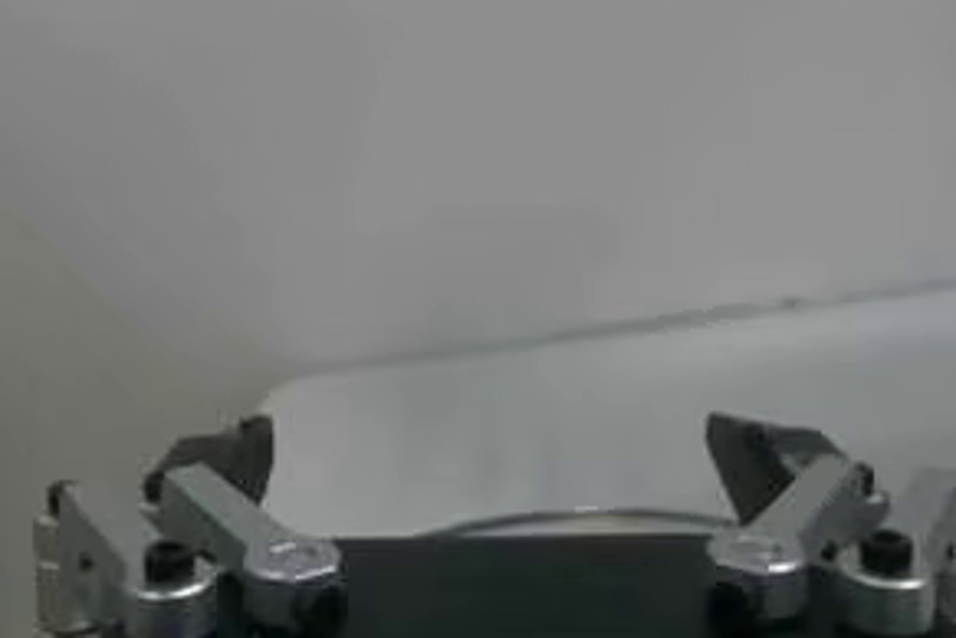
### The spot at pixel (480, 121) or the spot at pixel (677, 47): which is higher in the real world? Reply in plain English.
It's the spot at pixel (677, 47).

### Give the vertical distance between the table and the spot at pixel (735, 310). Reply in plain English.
It's 0.0 cm up.

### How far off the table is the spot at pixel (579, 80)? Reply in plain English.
Its height is 15.7 cm.

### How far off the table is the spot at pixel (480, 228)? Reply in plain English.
Its height is 7.5 cm.

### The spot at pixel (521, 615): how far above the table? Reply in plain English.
Its height is 14.9 cm.

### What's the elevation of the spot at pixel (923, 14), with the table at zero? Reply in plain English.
It's 16.2 cm up.

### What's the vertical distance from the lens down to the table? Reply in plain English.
The camera is at 22.3 cm.

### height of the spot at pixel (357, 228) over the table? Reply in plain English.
Its height is 8.7 cm.

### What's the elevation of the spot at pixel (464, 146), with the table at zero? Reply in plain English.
It's 12.8 cm up.

